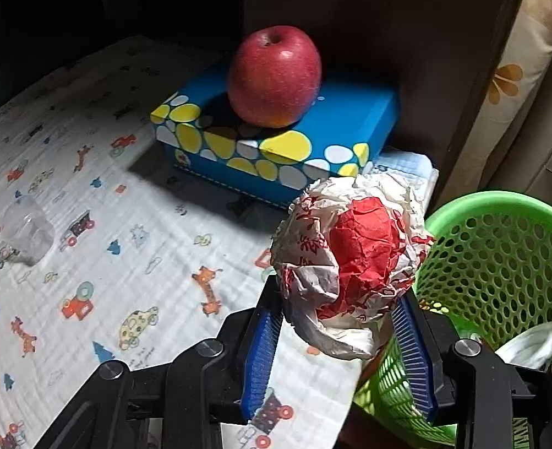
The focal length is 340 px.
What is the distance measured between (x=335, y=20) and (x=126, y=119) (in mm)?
338

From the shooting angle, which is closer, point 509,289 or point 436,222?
point 436,222

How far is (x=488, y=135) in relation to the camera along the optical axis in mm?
602

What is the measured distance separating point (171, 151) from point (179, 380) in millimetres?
340

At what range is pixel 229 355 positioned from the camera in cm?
8.3

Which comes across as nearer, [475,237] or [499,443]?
[499,443]

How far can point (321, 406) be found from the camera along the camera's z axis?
0.234 meters

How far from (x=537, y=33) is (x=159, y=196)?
656mm

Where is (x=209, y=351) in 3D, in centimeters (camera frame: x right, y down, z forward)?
(-1.8, 3.2, 8.2)

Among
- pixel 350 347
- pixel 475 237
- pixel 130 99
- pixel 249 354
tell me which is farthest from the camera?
pixel 130 99

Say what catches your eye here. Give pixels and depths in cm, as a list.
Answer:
- crumpled red-white wrapper [355, 253]: 9.8 cm
- patterned bench cloth [61, 266]: 32.2 cm

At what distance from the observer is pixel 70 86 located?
543 mm

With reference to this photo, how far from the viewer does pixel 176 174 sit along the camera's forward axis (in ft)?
1.294

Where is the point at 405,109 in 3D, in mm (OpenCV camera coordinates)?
(147, -132, 354)

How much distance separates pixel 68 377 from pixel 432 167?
47.1cm

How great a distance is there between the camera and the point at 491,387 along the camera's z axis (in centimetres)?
5.7

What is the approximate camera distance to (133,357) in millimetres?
267

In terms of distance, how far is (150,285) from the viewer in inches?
12.18
